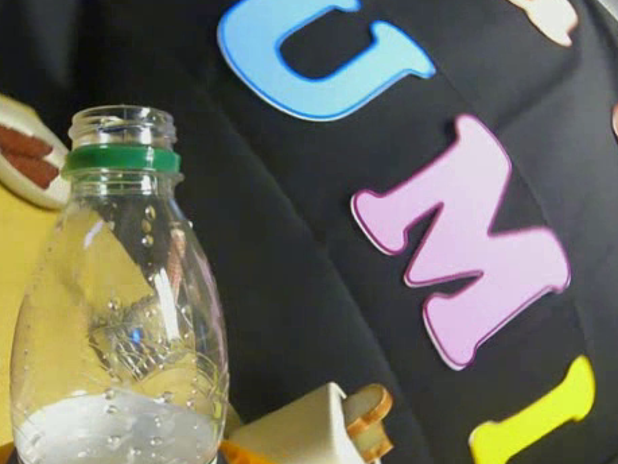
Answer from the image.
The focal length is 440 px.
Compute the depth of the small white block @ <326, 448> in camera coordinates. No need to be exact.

13 in.

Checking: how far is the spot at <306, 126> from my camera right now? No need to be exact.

27 in.

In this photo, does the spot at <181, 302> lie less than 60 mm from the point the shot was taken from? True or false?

False.

